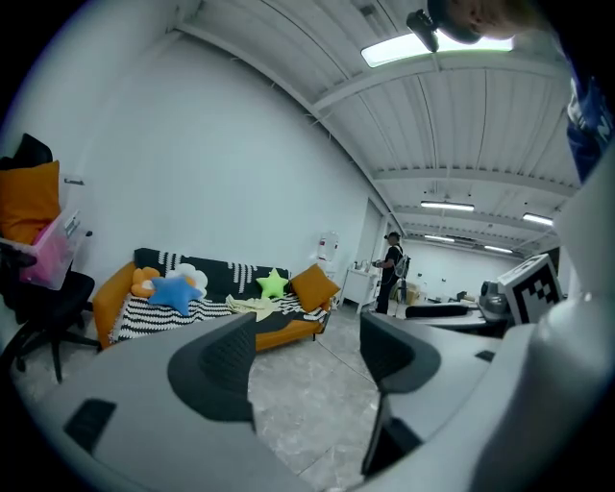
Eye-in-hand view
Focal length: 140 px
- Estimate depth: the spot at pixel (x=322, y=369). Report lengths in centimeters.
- 100.7 cm
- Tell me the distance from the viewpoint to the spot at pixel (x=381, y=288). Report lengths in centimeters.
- 275.7 cm
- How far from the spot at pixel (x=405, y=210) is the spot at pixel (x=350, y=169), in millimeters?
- 2669 mm
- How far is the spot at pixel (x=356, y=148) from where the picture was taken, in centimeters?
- 219.6 cm
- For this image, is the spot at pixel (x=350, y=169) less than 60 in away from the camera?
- no
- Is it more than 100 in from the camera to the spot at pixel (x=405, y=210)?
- yes
